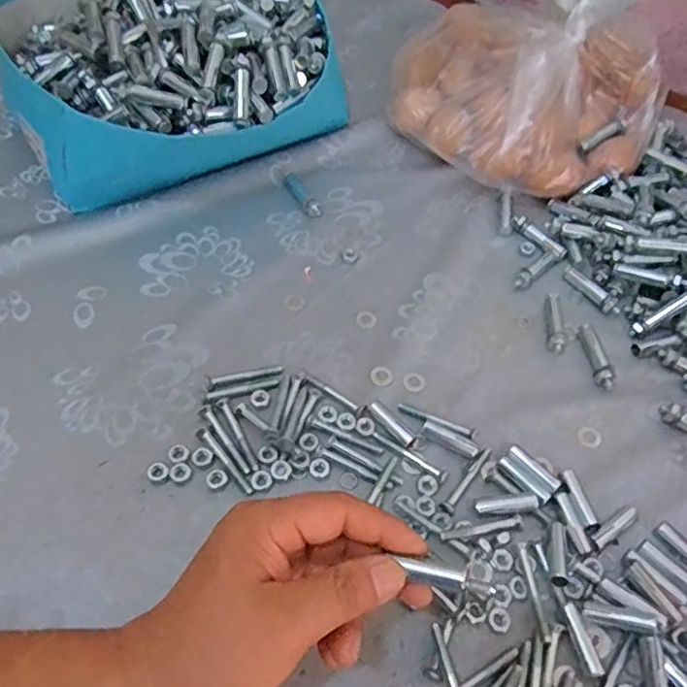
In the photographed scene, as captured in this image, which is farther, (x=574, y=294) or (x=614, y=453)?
(x=574, y=294)

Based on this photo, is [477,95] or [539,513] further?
[477,95]

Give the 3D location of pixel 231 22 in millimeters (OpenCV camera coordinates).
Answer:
(-94, -268, 509)

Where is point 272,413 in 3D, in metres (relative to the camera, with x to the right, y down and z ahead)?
(-0.049, 0.048, 0.416)

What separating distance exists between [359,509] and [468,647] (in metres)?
0.127

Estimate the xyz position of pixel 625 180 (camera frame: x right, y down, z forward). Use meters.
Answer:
(0.251, -0.145, 0.542)

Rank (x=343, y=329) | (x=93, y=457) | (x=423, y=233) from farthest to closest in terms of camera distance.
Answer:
(x=423, y=233), (x=343, y=329), (x=93, y=457)

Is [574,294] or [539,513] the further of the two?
[574,294]

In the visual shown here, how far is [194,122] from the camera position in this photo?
47.2 centimetres

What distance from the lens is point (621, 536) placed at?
1.284ft

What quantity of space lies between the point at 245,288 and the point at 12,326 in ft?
0.567

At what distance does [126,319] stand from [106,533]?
0.530ft

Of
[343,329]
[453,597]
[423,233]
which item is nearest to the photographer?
[453,597]

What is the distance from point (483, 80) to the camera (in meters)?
0.551

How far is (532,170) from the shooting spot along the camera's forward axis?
524mm

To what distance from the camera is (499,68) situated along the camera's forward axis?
0.541 m

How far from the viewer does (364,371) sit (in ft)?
1.472

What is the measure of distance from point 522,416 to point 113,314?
12.35 inches

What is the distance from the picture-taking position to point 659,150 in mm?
559

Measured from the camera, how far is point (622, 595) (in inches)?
14.06

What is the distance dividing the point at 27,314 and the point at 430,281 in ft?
1.026

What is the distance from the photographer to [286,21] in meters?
0.535

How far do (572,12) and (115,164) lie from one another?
15.47 inches
